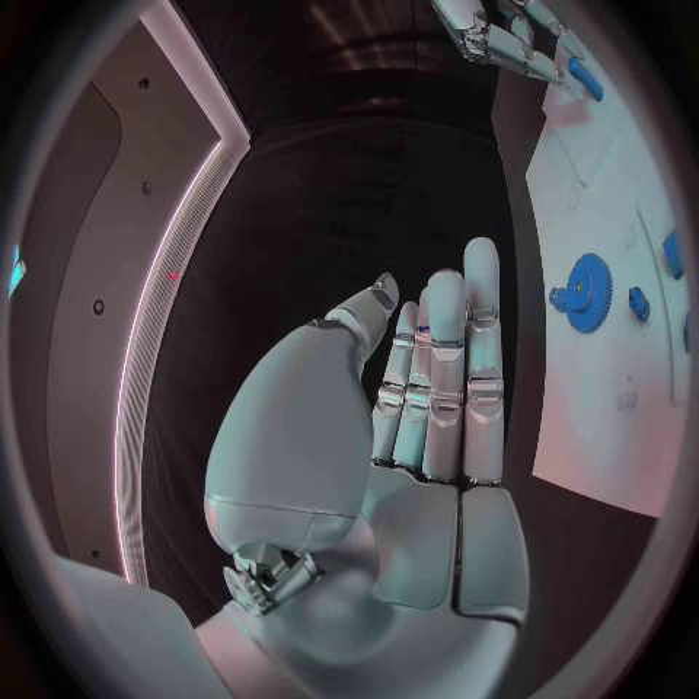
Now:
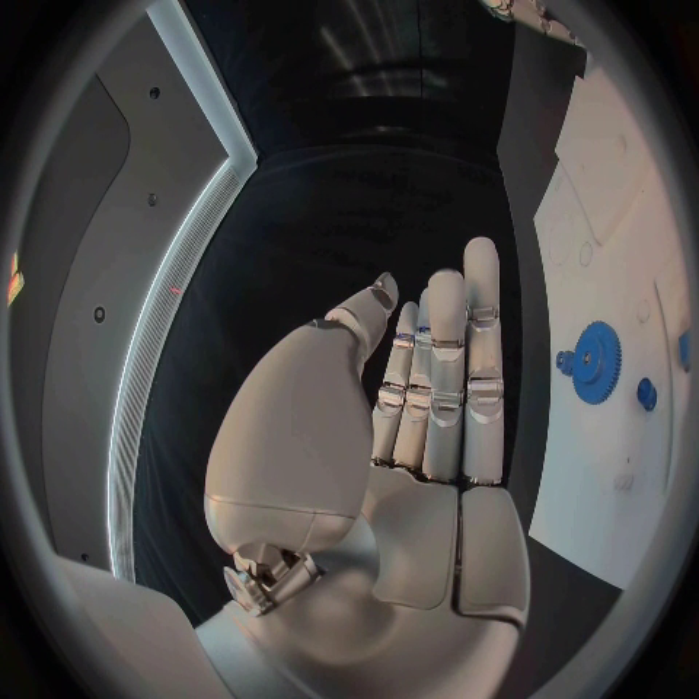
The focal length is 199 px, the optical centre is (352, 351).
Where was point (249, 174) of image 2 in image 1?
[243, 154]
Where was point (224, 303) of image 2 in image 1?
[224, 282]
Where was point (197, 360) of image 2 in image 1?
[198, 341]
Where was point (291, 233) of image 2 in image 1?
[288, 208]
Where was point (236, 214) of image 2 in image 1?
[231, 195]
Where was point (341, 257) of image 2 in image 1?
[338, 227]
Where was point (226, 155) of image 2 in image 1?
[218, 137]
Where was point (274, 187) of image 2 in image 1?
[268, 165]
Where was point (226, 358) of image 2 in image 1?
[227, 336]
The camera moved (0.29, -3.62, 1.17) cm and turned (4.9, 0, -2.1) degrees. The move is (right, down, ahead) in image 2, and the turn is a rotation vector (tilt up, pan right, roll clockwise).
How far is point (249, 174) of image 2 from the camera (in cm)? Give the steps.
Match in image 1: (243, 154)
Lens distortion: too large to triangulate
Depth by eye ≈ 127.5 cm
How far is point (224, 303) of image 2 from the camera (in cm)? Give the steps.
Match in image 1: (224, 282)
Lens distortion: too large to triangulate
Depth by eye ≈ 90.3 cm
